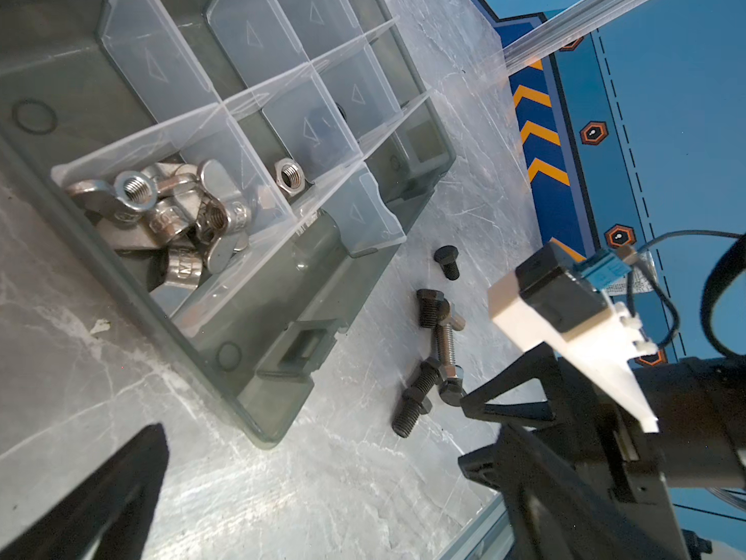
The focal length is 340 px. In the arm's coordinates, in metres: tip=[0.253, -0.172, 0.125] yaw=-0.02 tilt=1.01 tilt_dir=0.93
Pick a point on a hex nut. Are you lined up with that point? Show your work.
Hex nut: at (289, 176)
Where the gripper would land if lowered straight down: (175, 409)
Gap right in the image ≈ 0.054 m
Gap up in the image ≈ 0.134 m
Image right, in the arm's axes = (cos(yaw), sin(yaw)) = (cos(-0.02), sin(-0.02)) = (1.000, -0.020)
Image up, in the arm's axes = (-sin(yaw), cos(yaw)) = (0.020, 1.000)
Move = gap right × image right + gap up × image up = 0.054 × (1.000, -0.020) + 0.134 × (0.020, 1.000) = (0.057, 0.133) m
New position = tip + move = (0.253, -0.172) + (0.057, 0.133) = (0.310, -0.039) m
Length of the move = √(0.057² + 0.133²) = 0.145 m
Lined up (within 0.02 m)? 0.145 ≥ 0.02, so no
